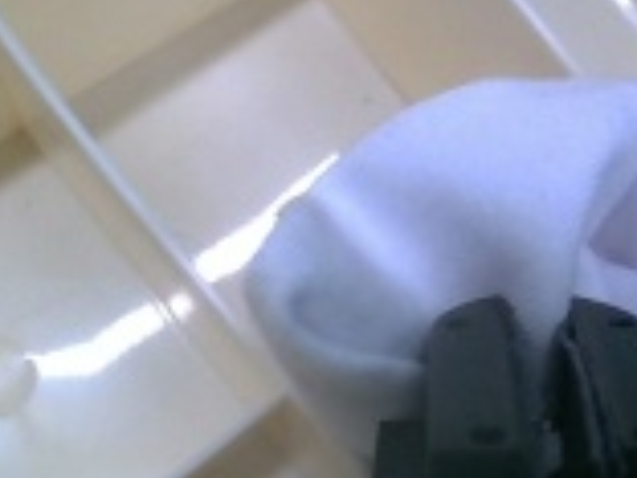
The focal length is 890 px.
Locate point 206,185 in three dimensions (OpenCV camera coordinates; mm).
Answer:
(-18, -9, 157)

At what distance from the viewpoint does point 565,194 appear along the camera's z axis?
0.084 metres

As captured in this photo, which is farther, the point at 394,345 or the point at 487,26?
the point at 487,26

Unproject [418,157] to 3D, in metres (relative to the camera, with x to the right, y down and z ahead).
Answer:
(0.010, -0.008, 0.084)

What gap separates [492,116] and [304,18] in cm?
8.7

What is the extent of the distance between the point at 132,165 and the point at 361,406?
3.30 inches

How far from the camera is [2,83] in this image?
0.139 m

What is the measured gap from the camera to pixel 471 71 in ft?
0.463

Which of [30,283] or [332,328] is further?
[30,283]

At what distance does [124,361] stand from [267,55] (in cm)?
5.9

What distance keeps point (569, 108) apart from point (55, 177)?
9.4cm

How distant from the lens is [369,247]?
3.23 inches

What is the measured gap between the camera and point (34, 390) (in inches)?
5.70

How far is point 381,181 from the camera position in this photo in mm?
83

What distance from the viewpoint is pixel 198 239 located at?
155 millimetres

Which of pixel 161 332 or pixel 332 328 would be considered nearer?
pixel 332 328

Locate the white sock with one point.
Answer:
(606,214)

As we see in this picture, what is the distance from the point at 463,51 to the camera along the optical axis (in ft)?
0.455
